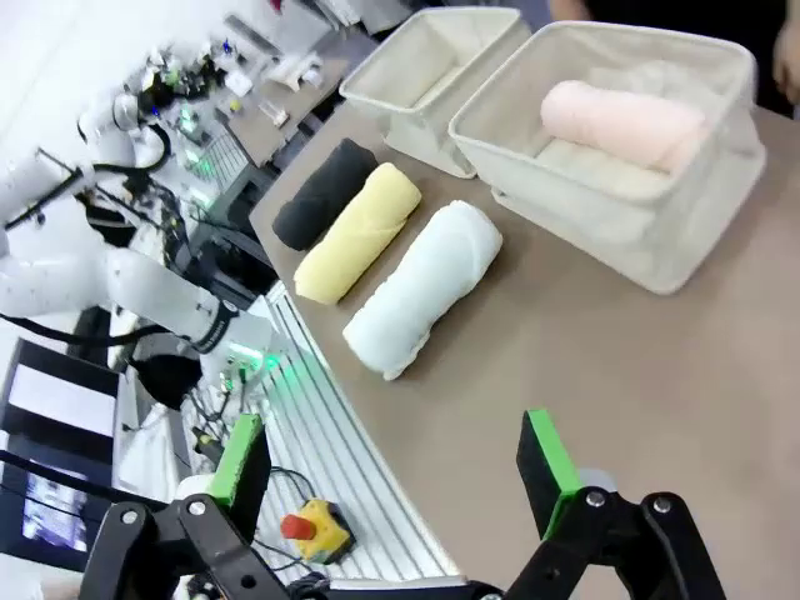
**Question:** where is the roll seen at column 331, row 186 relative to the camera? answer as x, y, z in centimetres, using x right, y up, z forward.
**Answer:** -11.2, 19.9, 72.0

